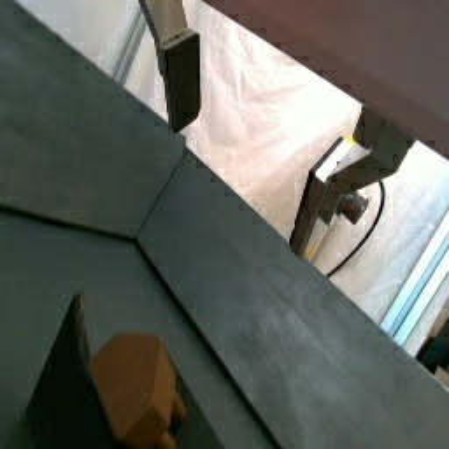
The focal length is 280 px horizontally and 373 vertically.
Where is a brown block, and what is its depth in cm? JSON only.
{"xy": [134, 376], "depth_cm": 14.7}
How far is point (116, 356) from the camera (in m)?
0.15
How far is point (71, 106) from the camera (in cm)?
39.8
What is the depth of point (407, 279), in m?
0.44
